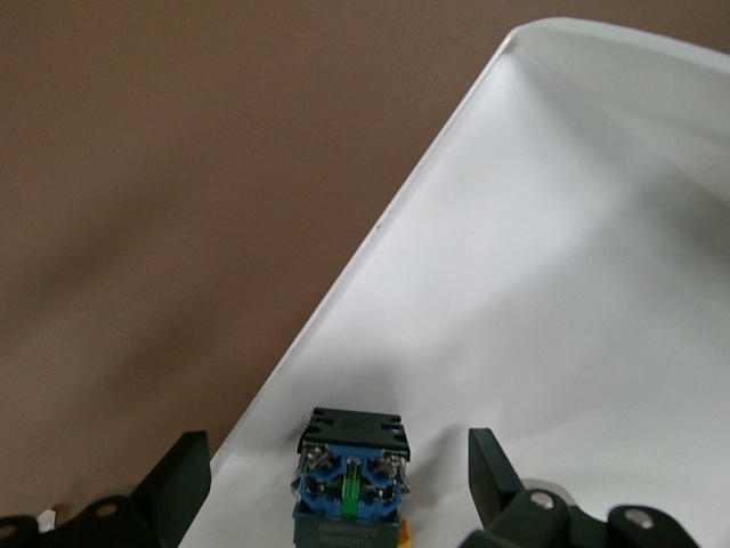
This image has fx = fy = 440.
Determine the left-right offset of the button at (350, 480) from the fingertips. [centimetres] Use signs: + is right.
+0.5
